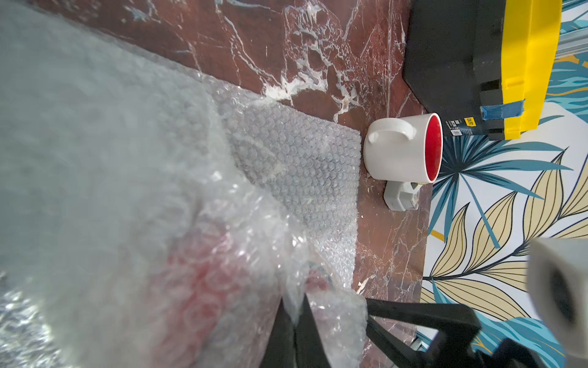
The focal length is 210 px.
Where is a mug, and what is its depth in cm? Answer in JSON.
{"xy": [403, 144], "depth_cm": 25.8}
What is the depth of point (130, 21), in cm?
11.9
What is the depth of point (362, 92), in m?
0.29
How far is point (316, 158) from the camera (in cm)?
23.6
